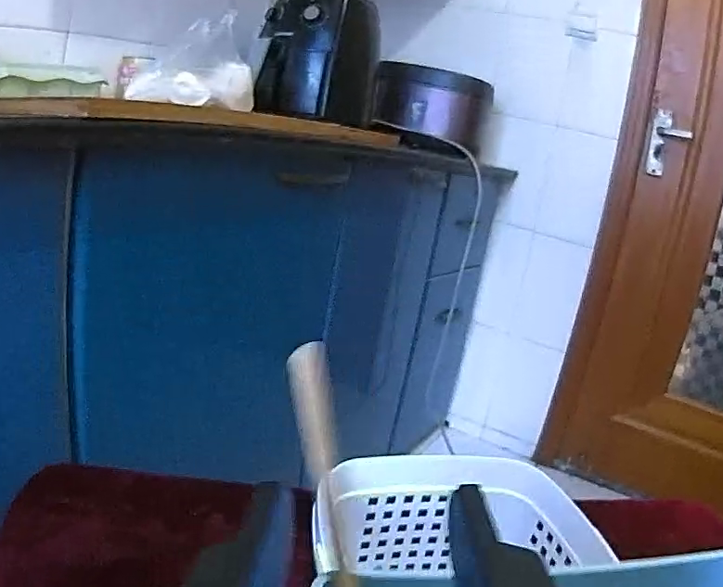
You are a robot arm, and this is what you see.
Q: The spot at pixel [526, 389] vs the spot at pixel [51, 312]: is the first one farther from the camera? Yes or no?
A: yes
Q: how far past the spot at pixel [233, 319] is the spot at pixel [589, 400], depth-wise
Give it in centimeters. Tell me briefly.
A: Something like 76.1 centimeters.
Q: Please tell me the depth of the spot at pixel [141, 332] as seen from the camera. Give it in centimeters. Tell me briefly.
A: Around 58.6 centimeters.
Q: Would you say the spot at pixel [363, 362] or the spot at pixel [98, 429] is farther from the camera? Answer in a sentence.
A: The spot at pixel [363, 362], it's more distant.
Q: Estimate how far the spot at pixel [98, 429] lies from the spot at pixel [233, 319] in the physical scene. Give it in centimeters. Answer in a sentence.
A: It comes to 22.9 centimeters.
